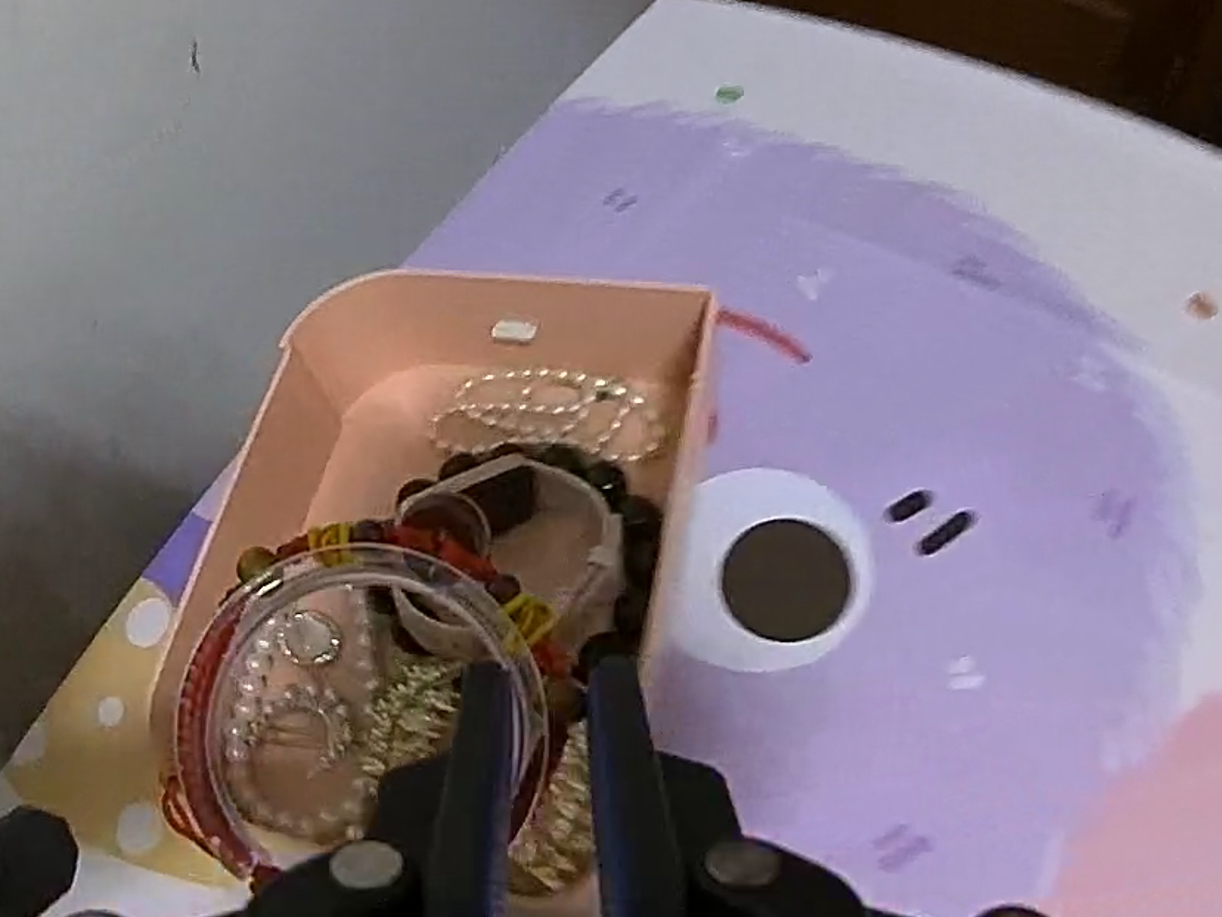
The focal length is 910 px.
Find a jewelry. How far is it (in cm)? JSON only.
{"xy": [604, 417], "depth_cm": 29.7}
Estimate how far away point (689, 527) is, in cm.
27.4
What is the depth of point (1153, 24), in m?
1.111
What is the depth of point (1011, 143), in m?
0.347
